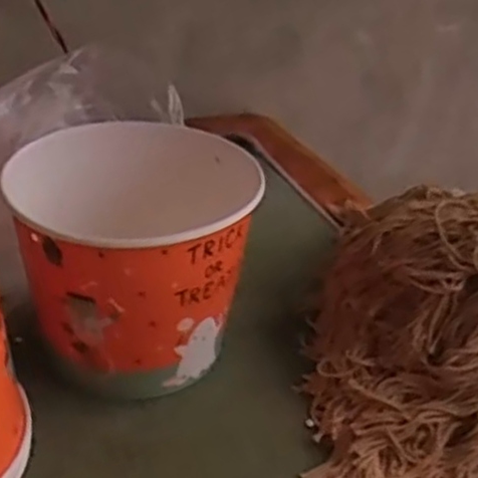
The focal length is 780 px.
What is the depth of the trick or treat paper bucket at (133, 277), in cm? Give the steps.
Edges: (132, 122), (132, 397)
Real size ≈ 19.1 cm
Size in the image = 397 - 122 = 275 px
Depth = focal length · real size / size in the image = 780 · 19.1 / 275 = 54.2 cm
